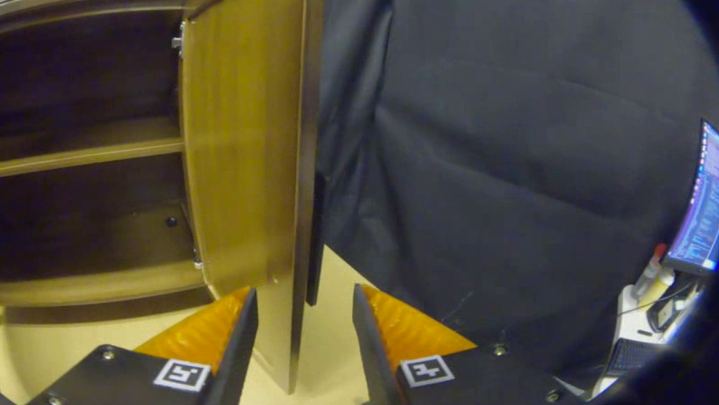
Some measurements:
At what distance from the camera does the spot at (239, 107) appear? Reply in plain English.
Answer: The spot at (239, 107) is at a depth of 17.2 cm.
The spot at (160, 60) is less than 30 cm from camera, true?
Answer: nope
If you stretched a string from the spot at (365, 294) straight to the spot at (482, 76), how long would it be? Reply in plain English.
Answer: The distance from the spot at (365, 294) to the spot at (482, 76) is 89.4 cm.
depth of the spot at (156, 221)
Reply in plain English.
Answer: Looking through the camera, the spot at (156, 221) is about 57.2 cm away.
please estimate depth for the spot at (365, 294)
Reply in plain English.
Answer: In camera coordinates, the spot at (365, 294) has a depth of 14.1 cm.
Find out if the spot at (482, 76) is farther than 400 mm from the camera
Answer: yep
